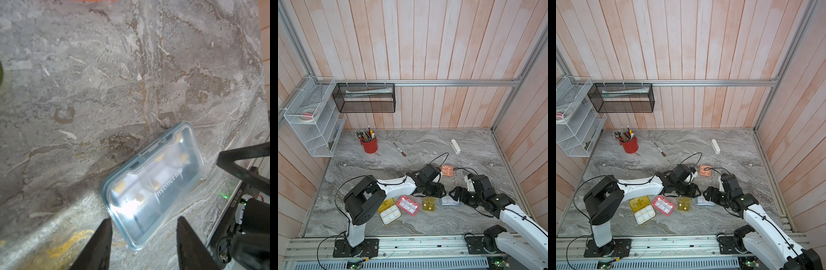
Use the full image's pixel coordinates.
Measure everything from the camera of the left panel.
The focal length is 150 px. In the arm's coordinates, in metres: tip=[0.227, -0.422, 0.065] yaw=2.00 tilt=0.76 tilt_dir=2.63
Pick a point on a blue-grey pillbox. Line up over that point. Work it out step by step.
Blue-grey pillbox: at (154, 185)
Going straight down, the gripper lands at: (116, 201)
Error right in the image ≈ 0.044 m
Error up in the image ≈ 0.003 m
Image right, in the arm's axes = (cos(yaw), sin(yaw)) = (cos(2.00), sin(2.00)) = (-0.416, 0.909)
Image up, in the arm's axes = (-sin(yaw), cos(yaw)) = (-0.909, -0.416)
Move = error right · image right + error up · image up = 0.044 · (-0.416, 0.909) + 0.003 · (-0.909, -0.416) = (-0.021, 0.039) m
New position = tip + move = (0.227, -0.422) + (-0.021, 0.039) = (0.206, -0.383) m
Distance to move = √((-0.021)² + 0.039²) = 0.044 m
Lined up already (within 0.02 m)? 0.044 ≥ 0.02, so no
